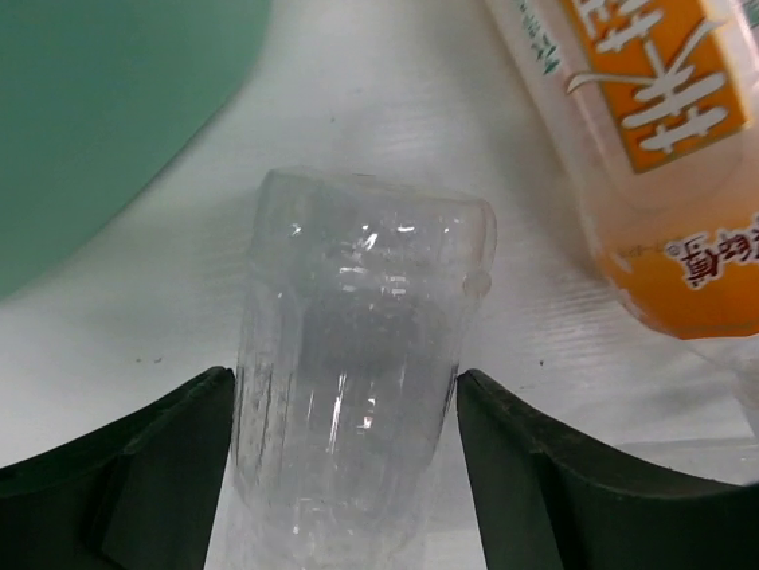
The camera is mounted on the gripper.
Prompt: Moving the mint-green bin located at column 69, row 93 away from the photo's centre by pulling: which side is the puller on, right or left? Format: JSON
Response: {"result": "left"}

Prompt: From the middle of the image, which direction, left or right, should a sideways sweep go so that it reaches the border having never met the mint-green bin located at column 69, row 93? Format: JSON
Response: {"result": "right"}

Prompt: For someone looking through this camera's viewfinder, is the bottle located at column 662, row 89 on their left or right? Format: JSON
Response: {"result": "right"}

